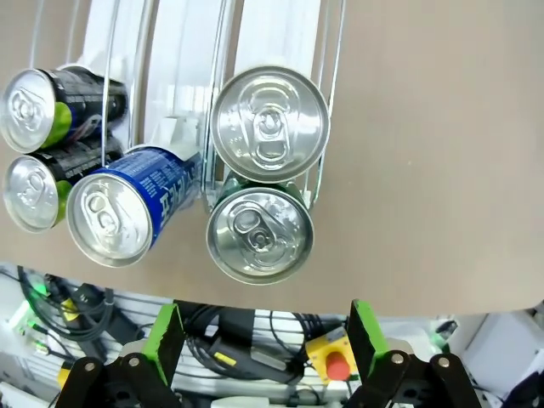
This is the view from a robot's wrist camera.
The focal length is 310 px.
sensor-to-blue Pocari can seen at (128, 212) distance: 0.139 m
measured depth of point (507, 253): 0.324 m
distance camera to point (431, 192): 0.291 m
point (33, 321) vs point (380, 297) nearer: Point (380, 297)
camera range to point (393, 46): 0.241 m
